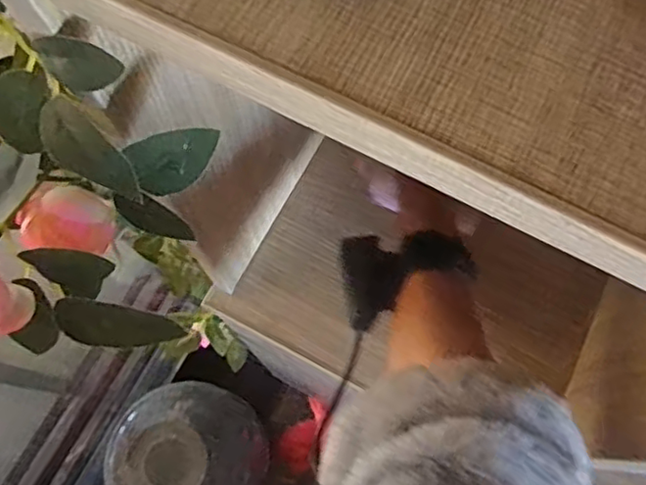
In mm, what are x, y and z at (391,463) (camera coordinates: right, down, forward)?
(33, 106, 307)

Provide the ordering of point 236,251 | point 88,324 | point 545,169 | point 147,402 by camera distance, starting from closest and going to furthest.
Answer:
point 545,169, point 88,324, point 236,251, point 147,402

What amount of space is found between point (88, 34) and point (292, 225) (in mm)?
390

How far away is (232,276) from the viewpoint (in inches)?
21.45

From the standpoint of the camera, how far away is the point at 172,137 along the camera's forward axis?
0.776ft

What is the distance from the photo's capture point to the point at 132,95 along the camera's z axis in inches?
10.25

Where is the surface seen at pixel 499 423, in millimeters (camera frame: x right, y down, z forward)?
(87, 89, 310)

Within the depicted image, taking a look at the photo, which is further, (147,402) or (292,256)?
(147,402)

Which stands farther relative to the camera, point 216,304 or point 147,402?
point 147,402

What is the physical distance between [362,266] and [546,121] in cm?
34.1

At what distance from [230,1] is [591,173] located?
10.7cm

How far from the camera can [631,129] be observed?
15.6 cm

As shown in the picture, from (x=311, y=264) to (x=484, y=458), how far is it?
1.030 ft

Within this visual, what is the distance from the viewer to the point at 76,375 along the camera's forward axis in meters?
1.039

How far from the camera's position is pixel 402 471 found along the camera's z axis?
0.301m

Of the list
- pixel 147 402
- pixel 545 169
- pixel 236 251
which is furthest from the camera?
pixel 147 402

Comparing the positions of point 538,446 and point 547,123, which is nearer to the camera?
point 547,123

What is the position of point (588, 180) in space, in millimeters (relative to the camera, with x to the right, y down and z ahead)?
(66, -15, 152)

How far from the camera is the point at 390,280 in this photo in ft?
1.569

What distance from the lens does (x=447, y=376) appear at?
1.095 feet

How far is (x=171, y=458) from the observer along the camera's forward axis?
1040mm

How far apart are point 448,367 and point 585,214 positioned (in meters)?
0.206

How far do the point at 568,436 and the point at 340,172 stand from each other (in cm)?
33.6
